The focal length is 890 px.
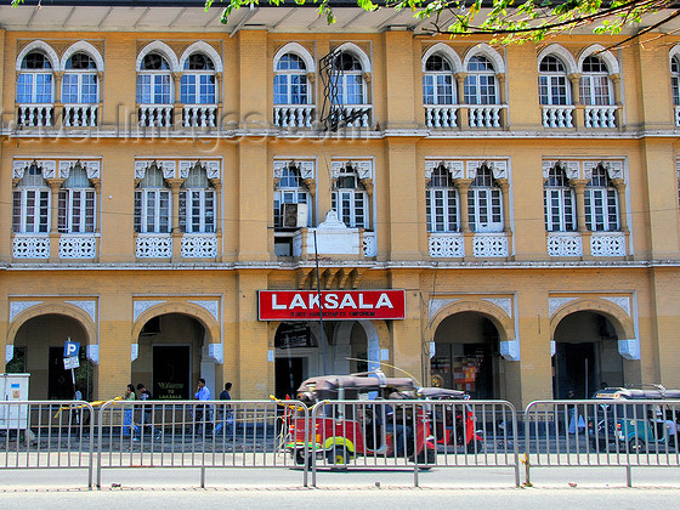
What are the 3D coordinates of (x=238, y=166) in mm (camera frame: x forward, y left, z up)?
(24757, 2836, 2462)

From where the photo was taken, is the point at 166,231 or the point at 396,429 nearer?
the point at 396,429

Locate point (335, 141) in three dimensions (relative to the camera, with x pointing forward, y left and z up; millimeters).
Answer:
(25110, 121, 3215)

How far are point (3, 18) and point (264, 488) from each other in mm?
17272

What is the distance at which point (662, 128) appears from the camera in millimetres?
25706

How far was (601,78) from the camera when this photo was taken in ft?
86.4

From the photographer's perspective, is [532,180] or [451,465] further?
[532,180]

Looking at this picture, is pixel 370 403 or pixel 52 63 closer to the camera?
pixel 370 403

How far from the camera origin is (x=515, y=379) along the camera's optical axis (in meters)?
25.1

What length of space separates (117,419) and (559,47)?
52.8 ft

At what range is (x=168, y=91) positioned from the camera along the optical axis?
25.2m

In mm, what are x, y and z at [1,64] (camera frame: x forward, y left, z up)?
(24237, 9297, 5225)

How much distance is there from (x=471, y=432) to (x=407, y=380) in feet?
17.8

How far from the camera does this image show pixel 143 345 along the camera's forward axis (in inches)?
1081

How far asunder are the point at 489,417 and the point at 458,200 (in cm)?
1304

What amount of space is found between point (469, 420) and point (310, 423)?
244 centimetres

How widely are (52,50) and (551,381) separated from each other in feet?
55.1

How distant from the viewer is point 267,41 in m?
25.2

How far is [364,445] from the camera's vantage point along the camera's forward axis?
13195mm

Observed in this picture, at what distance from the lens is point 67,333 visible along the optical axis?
89.8 ft

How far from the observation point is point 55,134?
24.3 m
